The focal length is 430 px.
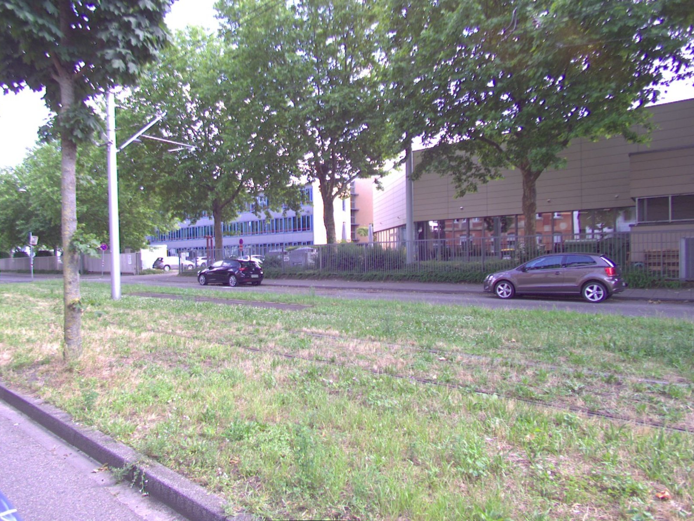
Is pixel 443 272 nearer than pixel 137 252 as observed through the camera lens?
Yes

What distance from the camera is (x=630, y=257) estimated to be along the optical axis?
18969 millimetres

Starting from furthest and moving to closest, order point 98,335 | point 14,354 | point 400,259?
point 400,259 → point 98,335 → point 14,354

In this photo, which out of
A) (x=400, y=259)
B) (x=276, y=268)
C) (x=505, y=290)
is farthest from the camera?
(x=276, y=268)

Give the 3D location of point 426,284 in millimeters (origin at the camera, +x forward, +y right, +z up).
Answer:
(20608, 3694, -1069)

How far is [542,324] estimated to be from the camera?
8270 mm

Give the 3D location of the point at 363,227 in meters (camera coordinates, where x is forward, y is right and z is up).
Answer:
(62.39, 2.32, 4.58)

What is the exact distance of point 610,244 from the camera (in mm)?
19507

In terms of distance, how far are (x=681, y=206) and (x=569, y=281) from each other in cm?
1267

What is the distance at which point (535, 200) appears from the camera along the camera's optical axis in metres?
19.1

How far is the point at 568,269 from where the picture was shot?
13301 mm

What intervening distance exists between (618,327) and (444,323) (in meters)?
3.24

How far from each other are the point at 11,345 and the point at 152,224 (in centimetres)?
3830

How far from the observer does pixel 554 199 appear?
24.5 metres

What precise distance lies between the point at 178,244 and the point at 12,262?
2296cm

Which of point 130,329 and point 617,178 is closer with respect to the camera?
point 130,329

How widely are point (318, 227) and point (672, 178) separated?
130ft

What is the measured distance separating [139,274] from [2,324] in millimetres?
30032

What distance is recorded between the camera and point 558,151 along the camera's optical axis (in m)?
13.8

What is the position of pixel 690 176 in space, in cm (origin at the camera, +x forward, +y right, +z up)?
(1766, 1316, 312)

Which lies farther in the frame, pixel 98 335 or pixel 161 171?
pixel 161 171

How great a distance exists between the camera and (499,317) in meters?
9.10

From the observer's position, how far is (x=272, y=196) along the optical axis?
31.3 meters
